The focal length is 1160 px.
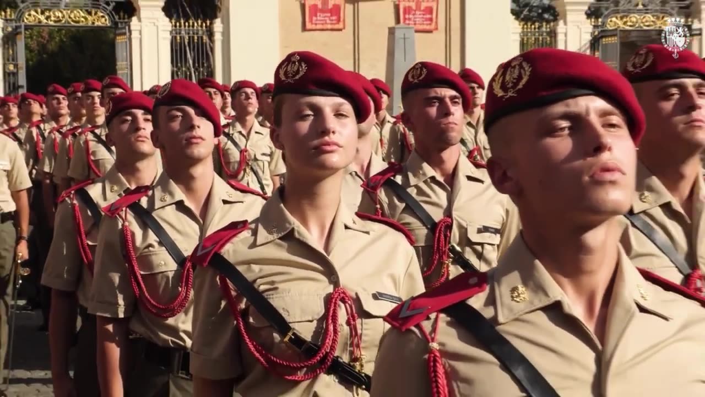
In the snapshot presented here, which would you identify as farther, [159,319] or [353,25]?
[353,25]

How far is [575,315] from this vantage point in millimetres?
2438

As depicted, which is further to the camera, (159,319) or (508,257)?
(159,319)

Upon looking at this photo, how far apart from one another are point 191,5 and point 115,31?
4308 mm

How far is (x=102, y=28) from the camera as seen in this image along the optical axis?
85.5 ft

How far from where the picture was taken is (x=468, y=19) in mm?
27656

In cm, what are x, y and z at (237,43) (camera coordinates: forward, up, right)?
(2612, 348, -259)

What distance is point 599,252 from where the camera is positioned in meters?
2.47

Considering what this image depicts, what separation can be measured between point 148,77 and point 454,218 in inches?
822

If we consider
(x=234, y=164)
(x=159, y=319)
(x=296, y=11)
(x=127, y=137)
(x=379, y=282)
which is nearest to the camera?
(x=379, y=282)

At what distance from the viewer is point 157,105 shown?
16.8 feet

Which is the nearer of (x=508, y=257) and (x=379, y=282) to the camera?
(x=508, y=257)

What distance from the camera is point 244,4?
86.3 feet

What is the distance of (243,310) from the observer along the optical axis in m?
3.66

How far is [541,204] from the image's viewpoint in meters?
2.47

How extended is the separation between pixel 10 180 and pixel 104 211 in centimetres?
427

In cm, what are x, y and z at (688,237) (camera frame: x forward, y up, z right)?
(404, -14, 117)

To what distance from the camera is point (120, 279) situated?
4805 millimetres

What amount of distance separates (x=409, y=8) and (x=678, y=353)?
25701mm

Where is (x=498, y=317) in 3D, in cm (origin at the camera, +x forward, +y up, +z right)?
(246, -25, 31)

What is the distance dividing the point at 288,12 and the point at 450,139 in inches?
861

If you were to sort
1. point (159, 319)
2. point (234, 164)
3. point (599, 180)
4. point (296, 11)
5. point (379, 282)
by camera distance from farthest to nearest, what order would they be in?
point (296, 11), point (234, 164), point (159, 319), point (379, 282), point (599, 180)

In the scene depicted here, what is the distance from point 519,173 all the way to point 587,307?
32 centimetres
